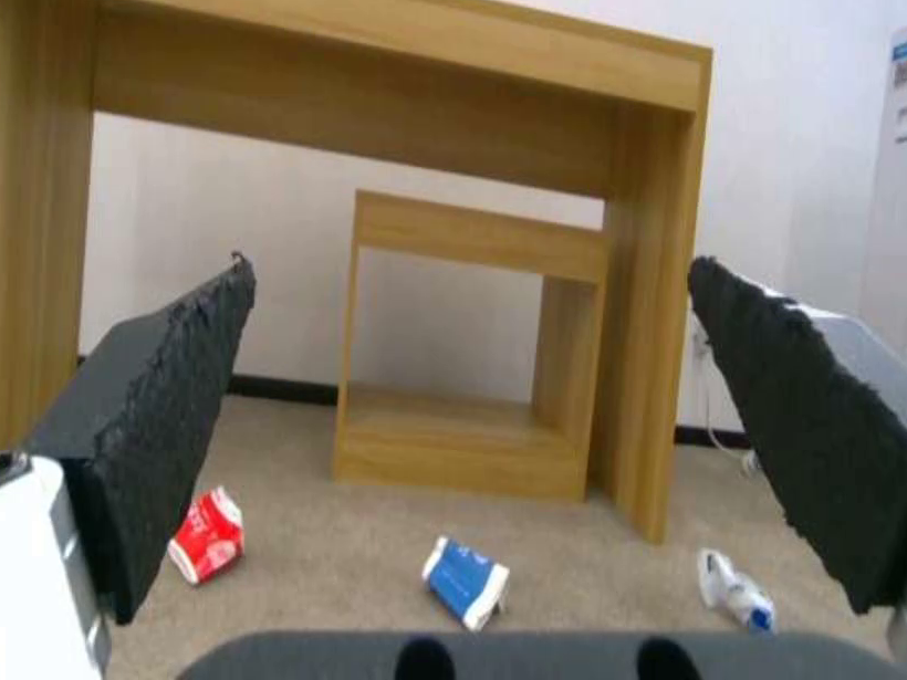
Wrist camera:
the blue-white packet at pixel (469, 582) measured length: 0.125m
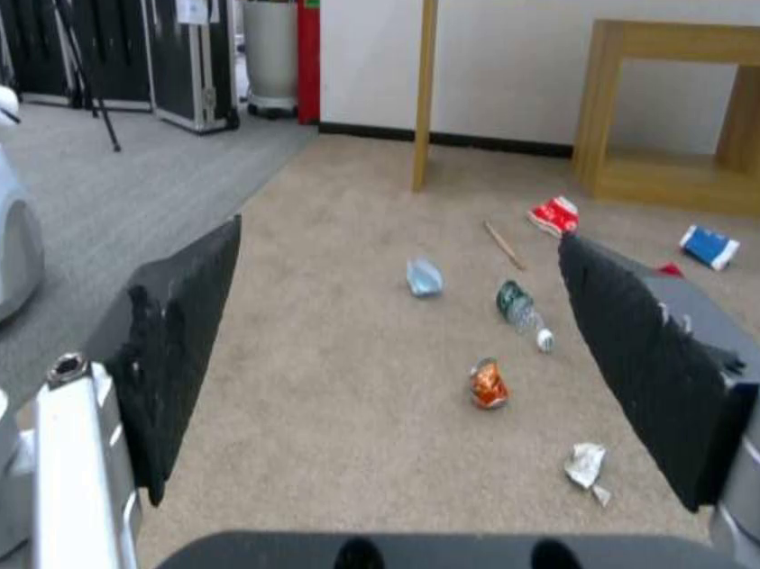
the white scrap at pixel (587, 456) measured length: 0.068m
